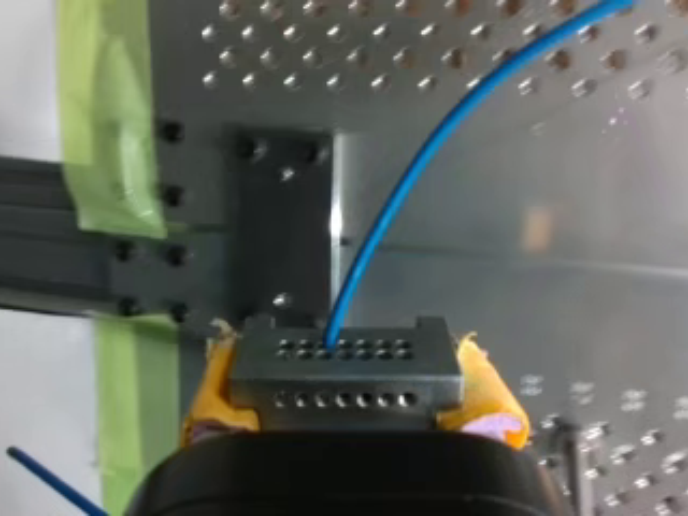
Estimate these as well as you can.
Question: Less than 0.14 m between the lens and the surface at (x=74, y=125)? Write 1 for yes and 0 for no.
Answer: 0

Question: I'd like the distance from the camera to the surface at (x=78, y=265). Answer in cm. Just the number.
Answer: 34.5

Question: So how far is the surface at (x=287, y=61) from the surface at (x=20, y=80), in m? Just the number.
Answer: 0.143

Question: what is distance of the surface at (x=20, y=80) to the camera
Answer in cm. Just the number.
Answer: 32.6

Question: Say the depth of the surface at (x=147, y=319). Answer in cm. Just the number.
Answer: 33.3

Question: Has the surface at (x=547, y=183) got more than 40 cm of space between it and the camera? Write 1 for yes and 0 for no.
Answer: 0

